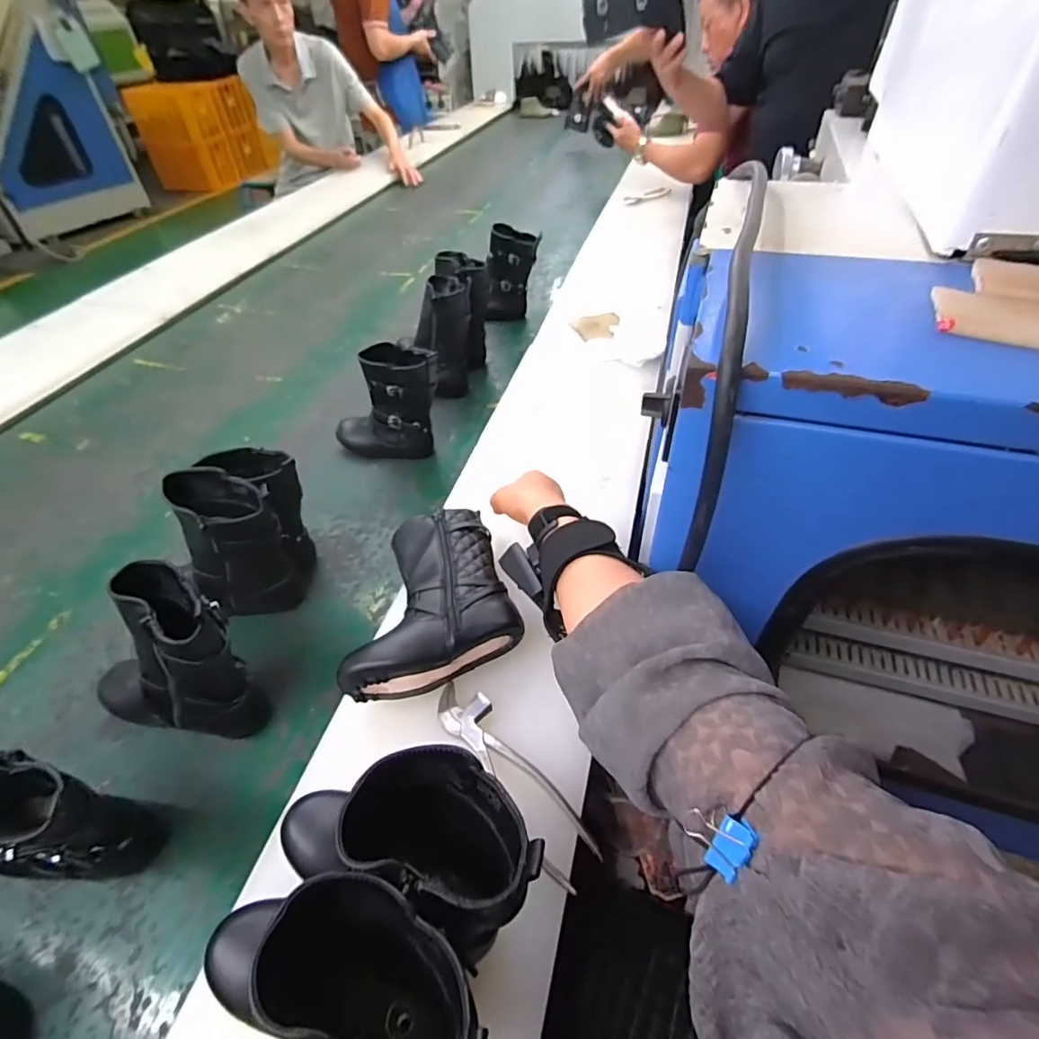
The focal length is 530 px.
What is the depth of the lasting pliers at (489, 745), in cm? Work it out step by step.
Edges: (439, 696), (574, 889)
Real span parallel to the image plane ≈ 20.1 cm
Apparent span = sqrt((574 - 439)^2 + (889 - 696)^2) = 236 px
Distance from the camera = focal length * real span / apparent span = 530 * 20.1 / 236 = 45.1 cm
